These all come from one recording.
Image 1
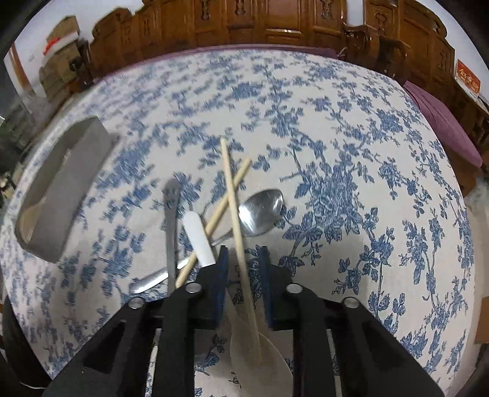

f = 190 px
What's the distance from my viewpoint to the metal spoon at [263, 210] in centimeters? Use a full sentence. The depth at the metal spoon at [263, 210] is 13.9cm.
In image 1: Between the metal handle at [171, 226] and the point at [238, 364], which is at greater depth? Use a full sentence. Out of the metal handle at [171, 226] and the point at [238, 364], the one further from the camera is the metal handle at [171, 226].
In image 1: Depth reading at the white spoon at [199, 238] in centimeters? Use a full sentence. The z-distance from the camera to the white spoon at [199, 238] is 13.5cm.
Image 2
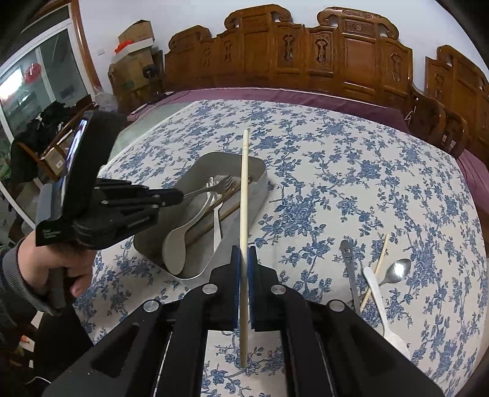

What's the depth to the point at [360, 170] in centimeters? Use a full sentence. Looking through the camera, the point at [360, 170] is about 31.5cm away.
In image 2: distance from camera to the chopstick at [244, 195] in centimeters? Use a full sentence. Along the camera's viewing axis, the chopstick at [244, 195] is 14.0cm out.
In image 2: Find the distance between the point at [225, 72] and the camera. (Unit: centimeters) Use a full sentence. Looking through the camera, the point at [225, 72] is about 121.2cm away.
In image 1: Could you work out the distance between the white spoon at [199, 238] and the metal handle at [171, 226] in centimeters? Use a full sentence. The distance from the white spoon at [199, 238] to the metal handle at [171, 226] is 3.2cm.
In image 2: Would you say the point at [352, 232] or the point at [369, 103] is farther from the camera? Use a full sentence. Ranking the point at [352, 232] and the point at [369, 103] by depth, the farther comes out as the point at [369, 103].
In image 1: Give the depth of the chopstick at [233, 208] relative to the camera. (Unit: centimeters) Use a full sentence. The depth of the chopstick at [233, 208] is 15.2cm.
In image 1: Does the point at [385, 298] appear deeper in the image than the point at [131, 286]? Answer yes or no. No.
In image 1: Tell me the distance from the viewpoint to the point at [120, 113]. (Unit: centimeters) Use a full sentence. From the lens, the point at [120, 113] is about 27.8cm away.
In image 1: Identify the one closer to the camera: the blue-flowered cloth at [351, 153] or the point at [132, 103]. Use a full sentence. When the blue-flowered cloth at [351, 153] and the point at [132, 103] are compared by distance to the camera, the closer is the blue-flowered cloth at [351, 153].
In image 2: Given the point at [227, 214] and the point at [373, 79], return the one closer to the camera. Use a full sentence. Weighing the point at [227, 214] against the point at [373, 79] for camera distance, the nearer is the point at [227, 214].
